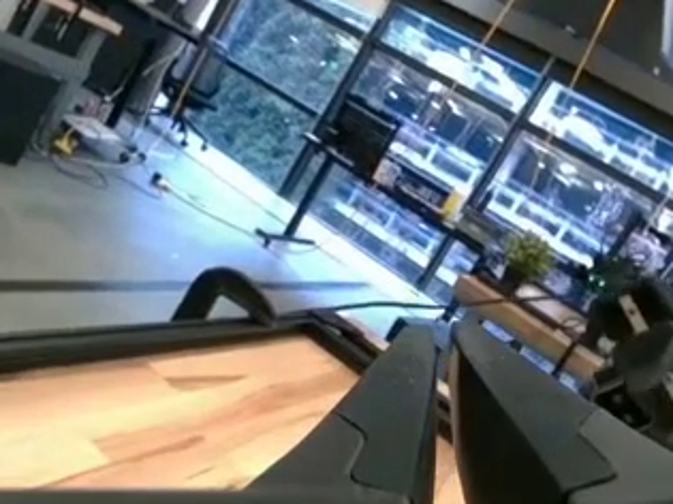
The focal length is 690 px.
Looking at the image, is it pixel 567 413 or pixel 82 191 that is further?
pixel 82 191

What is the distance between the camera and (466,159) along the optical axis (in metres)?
4.756

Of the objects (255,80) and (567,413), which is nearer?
(567,413)

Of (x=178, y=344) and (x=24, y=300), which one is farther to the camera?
(x=24, y=300)

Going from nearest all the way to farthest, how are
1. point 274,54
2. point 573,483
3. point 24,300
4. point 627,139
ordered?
1. point 573,483
2. point 24,300
3. point 627,139
4. point 274,54

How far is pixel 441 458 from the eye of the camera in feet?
2.352

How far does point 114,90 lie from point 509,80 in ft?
8.703

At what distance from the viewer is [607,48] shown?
4525 mm

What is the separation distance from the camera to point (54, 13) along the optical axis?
359.8 centimetres

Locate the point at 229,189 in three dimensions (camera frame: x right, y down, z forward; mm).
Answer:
(-790, -471, 5199)

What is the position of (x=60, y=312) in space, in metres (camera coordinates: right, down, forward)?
(-0.941, 0.207, 2.422)

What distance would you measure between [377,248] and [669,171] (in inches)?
78.42

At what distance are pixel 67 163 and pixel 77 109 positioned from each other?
0.499m

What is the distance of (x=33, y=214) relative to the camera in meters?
3.069

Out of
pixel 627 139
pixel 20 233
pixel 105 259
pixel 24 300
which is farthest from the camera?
pixel 627 139

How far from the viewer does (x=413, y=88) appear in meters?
4.934

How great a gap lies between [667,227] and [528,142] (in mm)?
1057

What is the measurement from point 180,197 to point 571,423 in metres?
4.612

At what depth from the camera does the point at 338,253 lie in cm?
493.6

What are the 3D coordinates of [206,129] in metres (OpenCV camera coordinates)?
(-1.004, -0.953, 5.399)

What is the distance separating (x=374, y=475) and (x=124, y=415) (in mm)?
470

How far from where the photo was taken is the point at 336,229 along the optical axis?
16.131ft

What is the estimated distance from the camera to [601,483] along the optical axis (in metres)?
0.058
